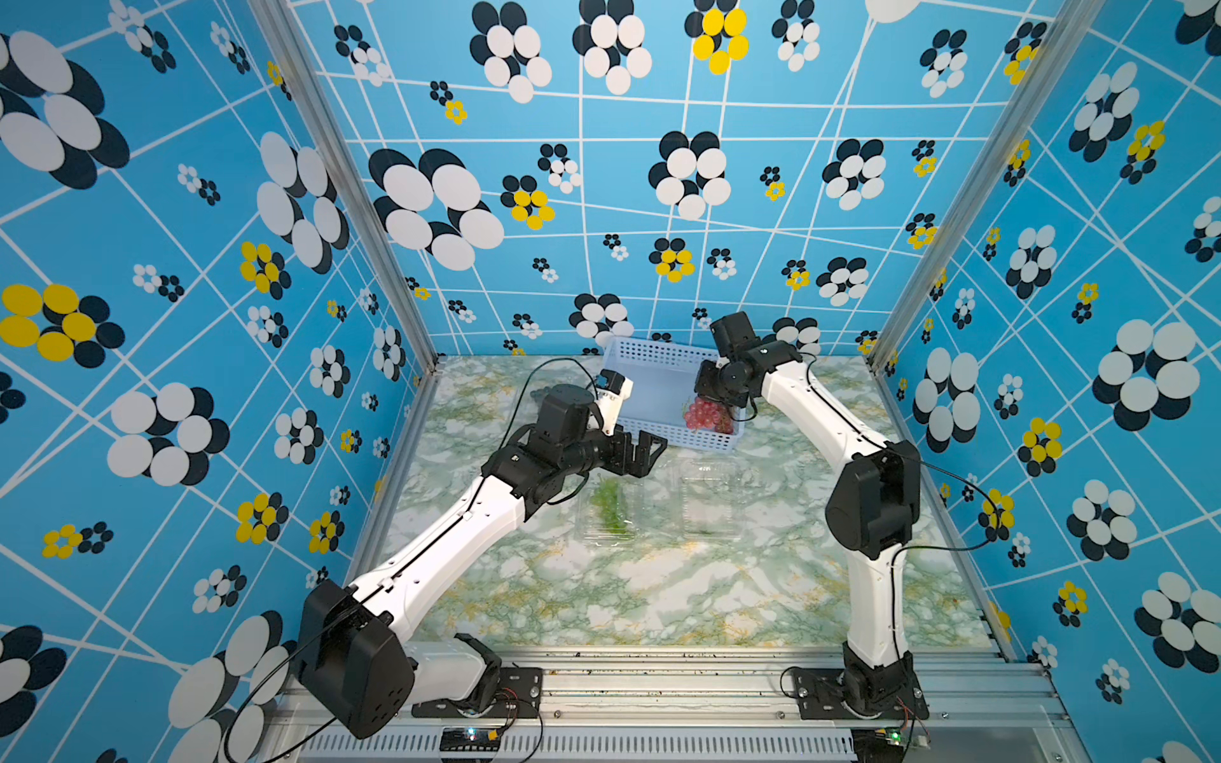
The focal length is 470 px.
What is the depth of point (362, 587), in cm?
42.7
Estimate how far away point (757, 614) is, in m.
0.831
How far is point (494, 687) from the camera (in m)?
0.681
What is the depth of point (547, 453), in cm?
59.2
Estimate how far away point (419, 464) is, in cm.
103.8
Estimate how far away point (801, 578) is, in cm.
87.3
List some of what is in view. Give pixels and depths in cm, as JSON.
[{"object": "aluminium base rail frame", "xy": [596, 706], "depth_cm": 74.4}]
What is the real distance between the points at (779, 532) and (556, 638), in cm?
46.9
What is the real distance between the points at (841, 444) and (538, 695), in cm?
60.7
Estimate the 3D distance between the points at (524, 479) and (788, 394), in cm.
36.7
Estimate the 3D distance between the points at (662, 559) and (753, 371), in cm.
42.2
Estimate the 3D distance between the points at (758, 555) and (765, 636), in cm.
14.2
